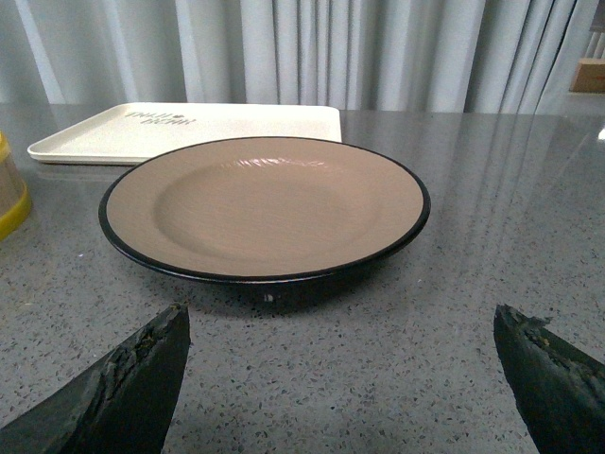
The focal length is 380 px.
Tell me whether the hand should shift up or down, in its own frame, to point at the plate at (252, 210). To aim directly at the plate at (252, 210), the end effector must shift, in its own frame, down.
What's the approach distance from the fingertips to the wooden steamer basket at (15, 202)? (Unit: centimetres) Estimated 20.9 cm.
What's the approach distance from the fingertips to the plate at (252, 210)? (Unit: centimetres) Estimated 19.8 cm.
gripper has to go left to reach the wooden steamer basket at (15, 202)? Yes.
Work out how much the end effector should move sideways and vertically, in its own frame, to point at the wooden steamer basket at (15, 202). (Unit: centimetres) The gripper should go 25.2 cm left and 6.7 cm down.
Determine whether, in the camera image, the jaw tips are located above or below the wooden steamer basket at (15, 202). The jaw tips appear below the wooden steamer basket at (15, 202) in the camera image.
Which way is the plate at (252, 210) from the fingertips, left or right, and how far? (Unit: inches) From here, 1.9 in left.
